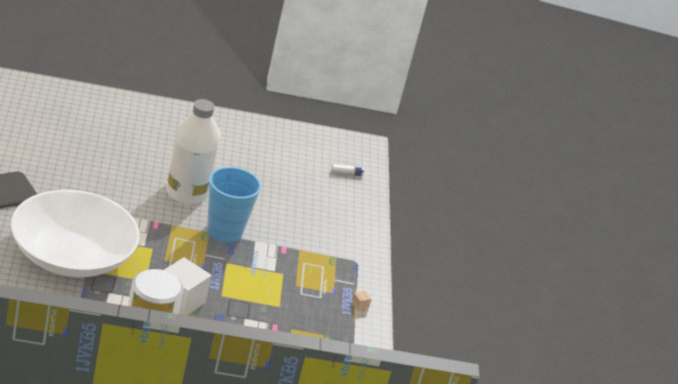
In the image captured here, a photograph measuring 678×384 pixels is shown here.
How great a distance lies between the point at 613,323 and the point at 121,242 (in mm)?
1778

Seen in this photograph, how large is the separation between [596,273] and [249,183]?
1.74 m

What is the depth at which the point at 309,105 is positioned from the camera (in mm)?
4430

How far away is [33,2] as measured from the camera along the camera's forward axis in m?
4.55

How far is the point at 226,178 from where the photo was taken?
253.9 centimetres

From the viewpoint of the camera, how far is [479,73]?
4737 millimetres

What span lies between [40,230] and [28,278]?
9.6 centimetres

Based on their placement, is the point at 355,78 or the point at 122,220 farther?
the point at 355,78

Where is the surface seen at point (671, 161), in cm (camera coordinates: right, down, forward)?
(86.7, -8.0, 457.7)

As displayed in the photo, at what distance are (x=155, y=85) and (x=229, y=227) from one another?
1891 mm

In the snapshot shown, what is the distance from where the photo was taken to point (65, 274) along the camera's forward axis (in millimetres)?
2360

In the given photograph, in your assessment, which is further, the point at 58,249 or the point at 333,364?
the point at 58,249

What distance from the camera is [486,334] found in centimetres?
383.2

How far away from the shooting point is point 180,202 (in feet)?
8.51

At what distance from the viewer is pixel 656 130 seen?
15.375 ft

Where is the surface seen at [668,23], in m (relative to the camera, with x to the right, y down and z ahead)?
(0.964, -0.492, 5.128)

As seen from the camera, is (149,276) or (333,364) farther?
(149,276)
